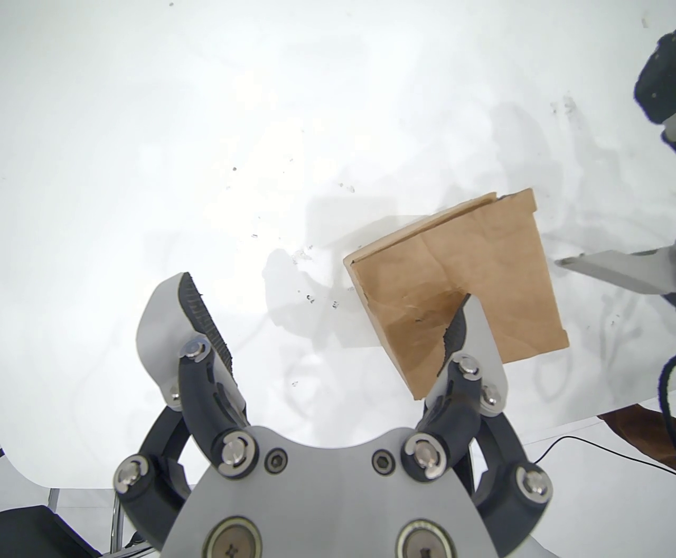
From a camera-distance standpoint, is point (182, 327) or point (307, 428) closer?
point (182, 327)

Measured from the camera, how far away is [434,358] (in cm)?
13.3

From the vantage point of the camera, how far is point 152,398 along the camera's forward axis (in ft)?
0.71

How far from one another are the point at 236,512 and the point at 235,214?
0.613 ft

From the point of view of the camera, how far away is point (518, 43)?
181 mm

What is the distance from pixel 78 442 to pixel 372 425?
11.12 inches

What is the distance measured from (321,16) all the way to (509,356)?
0.862 ft

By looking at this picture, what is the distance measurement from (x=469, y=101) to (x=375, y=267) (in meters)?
0.17

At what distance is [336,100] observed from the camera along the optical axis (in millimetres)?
186

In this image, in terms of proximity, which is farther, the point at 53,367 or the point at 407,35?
the point at 53,367

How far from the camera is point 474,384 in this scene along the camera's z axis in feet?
0.26

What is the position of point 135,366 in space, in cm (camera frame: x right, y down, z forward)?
(-16.7, 7.1, 21.3)

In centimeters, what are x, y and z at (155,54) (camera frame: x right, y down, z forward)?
(-13.3, -17.7, 17.8)

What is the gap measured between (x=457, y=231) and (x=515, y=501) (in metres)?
0.10

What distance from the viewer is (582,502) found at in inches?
41.46

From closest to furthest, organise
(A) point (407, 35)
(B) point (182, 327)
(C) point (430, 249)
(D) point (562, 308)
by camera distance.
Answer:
1. (B) point (182, 327)
2. (C) point (430, 249)
3. (A) point (407, 35)
4. (D) point (562, 308)

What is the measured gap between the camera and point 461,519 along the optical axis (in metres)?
0.05

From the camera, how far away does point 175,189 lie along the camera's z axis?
7.60 inches

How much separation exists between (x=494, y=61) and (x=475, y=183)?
3.78 inches

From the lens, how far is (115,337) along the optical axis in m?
0.21

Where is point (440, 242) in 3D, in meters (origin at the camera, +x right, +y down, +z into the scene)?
(0.051, -0.019, 0.114)

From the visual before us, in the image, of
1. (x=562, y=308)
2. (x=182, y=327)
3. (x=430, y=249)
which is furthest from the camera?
(x=562, y=308)

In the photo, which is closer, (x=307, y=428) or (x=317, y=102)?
(x=317, y=102)
